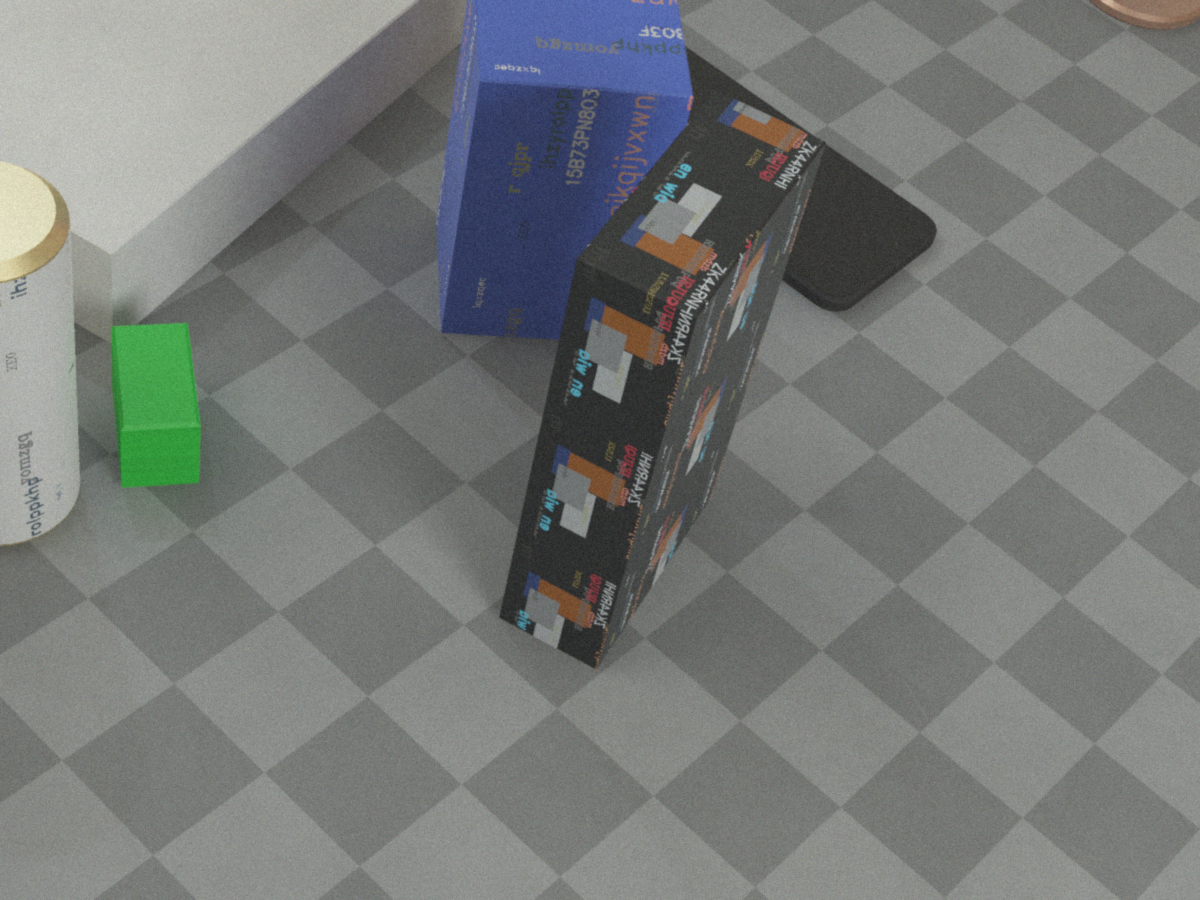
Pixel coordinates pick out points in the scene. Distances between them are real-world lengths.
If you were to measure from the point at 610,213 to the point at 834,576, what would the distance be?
0.155m

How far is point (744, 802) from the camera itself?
27.25 inches

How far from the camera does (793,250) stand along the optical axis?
858mm

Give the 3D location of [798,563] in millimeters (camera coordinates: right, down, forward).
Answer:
(72, 41, 762)

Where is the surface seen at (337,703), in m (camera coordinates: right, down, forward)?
(-0.087, 0.084, 0.691)

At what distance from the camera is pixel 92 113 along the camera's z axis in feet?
2.573

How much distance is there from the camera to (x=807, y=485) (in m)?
0.787

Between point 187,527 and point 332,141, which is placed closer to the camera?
point 187,527

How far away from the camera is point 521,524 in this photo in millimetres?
684

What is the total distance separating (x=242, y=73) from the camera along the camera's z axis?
81.2cm

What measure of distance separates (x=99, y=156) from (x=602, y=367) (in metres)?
0.254

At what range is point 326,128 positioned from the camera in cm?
84.4

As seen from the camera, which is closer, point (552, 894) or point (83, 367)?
point (552, 894)

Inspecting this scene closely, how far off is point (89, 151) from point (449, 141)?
0.135m

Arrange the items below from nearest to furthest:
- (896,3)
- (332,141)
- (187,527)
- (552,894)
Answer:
(552,894) → (187,527) → (332,141) → (896,3)

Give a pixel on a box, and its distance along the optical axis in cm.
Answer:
(548, 148), 73.8 cm

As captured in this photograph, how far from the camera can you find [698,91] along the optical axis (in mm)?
915

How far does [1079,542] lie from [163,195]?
36.4 cm
